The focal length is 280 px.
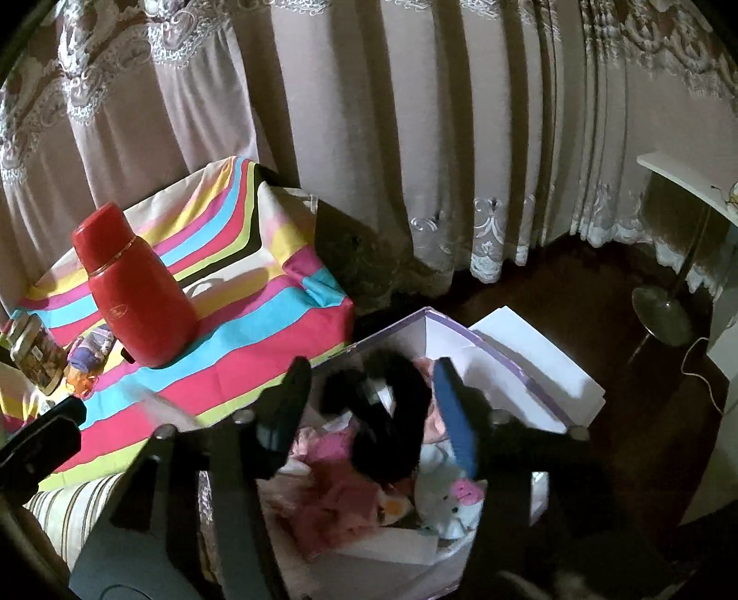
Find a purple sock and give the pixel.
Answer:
[88,353]

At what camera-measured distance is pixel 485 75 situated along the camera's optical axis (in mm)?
589

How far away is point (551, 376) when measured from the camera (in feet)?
1.099

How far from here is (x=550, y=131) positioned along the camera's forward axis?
79.5 cm

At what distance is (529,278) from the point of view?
3.955 ft

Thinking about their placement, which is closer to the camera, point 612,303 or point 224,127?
point 224,127

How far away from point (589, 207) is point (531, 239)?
0.457 metres

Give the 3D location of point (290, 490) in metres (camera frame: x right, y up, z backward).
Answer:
(-0.077, -0.193, -0.212)

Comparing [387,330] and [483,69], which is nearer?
[387,330]

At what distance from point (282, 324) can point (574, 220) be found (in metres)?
1.536

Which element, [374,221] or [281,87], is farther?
[374,221]

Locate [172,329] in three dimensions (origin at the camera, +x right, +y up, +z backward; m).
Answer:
(-0.270, -0.057, -0.313)

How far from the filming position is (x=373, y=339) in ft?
1.001

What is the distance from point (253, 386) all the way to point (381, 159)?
62.9cm

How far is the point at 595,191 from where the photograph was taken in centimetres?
104.1

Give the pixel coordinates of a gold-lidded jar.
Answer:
(34, 351)

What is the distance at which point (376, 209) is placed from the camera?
76.0 cm

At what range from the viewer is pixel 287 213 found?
0.414m

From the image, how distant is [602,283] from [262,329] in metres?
1.549
